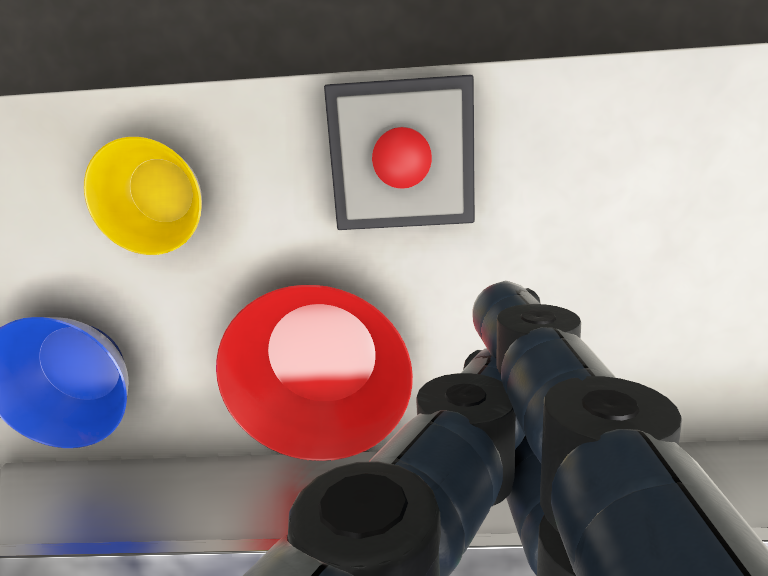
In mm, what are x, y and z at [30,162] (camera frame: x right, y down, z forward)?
(-323, -115, 489)

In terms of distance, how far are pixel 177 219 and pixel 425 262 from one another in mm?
234

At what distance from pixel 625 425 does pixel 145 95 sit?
499 mm

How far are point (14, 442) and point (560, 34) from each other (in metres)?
1.140

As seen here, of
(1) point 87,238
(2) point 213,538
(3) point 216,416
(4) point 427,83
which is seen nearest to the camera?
(4) point 427,83

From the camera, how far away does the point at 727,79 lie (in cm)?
44.6

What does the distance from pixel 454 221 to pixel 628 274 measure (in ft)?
0.588

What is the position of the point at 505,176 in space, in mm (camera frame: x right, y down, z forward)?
(108, -99, 478)

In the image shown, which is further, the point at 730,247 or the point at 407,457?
the point at 730,247

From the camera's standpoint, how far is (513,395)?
0.305ft

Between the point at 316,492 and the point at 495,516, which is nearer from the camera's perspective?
the point at 316,492

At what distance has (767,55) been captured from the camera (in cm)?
43.9

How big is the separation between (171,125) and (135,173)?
55 mm

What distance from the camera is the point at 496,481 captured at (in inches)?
3.50

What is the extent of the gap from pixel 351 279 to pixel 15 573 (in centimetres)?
37.6

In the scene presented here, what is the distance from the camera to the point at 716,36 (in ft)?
3.539

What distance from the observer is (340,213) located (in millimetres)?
464

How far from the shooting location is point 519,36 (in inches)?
42.97

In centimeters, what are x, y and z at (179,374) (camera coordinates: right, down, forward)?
(-21.2, 9.0, 55.6)

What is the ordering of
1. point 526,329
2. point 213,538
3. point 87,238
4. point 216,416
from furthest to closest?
point 216,416 > point 87,238 > point 213,538 > point 526,329

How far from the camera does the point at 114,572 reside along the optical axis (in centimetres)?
44.2

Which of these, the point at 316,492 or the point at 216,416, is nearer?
the point at 316,492

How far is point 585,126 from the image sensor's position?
1.516ft
